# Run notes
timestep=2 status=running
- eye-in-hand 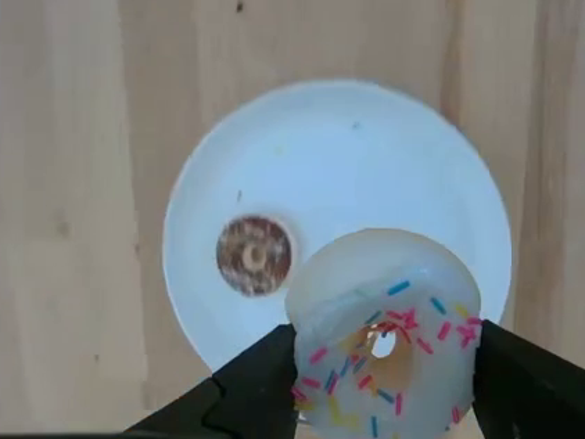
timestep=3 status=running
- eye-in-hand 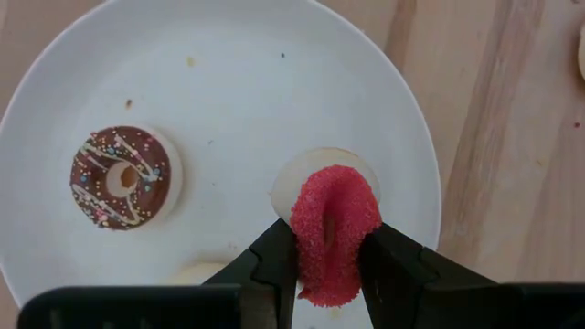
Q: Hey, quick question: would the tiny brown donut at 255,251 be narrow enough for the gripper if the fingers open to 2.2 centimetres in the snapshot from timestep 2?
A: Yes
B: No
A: B
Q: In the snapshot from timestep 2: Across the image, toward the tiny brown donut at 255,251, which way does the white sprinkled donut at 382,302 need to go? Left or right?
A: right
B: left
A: B
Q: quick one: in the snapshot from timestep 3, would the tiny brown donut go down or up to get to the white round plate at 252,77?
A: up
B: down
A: A
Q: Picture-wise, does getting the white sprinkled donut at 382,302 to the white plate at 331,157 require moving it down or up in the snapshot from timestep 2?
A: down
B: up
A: B
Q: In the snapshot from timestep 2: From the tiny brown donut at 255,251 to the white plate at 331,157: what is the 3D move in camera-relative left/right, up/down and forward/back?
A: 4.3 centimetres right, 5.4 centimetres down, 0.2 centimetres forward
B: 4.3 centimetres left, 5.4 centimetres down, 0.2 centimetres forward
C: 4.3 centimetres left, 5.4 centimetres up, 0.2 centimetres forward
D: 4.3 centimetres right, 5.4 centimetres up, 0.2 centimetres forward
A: D
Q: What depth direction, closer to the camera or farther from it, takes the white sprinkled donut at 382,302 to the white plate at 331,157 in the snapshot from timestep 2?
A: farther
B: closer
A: A
